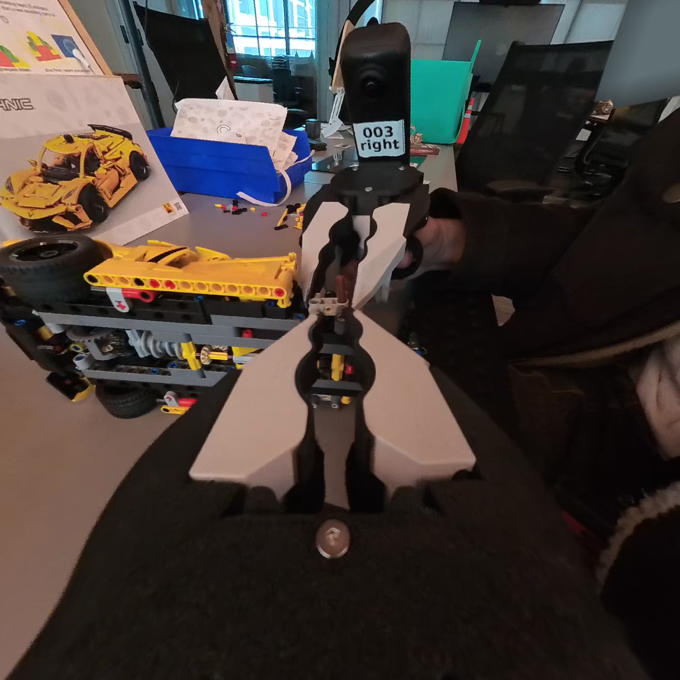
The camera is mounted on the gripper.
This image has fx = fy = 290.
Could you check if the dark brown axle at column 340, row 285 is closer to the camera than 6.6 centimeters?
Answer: no
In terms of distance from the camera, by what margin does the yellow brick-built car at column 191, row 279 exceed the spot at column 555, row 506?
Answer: ~8.6 centimeters
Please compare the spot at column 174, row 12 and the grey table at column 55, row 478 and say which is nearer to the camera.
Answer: the grey table at column 55, row 478
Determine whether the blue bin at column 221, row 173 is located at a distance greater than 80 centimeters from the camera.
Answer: no
